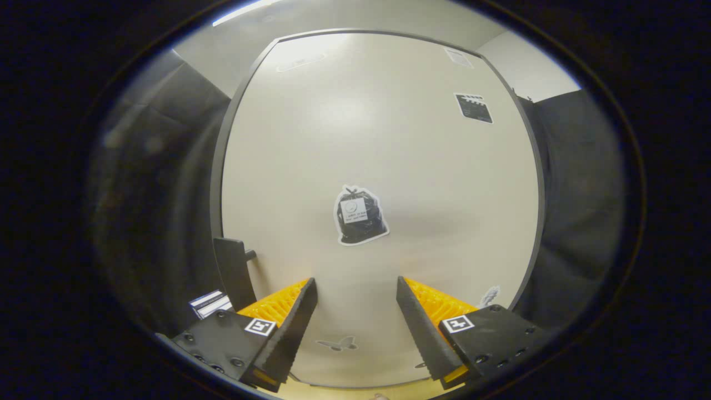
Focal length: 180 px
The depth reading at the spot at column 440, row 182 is 0.13 m.
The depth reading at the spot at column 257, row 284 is 0.13 m.
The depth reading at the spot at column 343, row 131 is 0.13 m.
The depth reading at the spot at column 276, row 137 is 0.13 m.
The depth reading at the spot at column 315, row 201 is 0.13 m.
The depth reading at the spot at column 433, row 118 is 0.13 m.
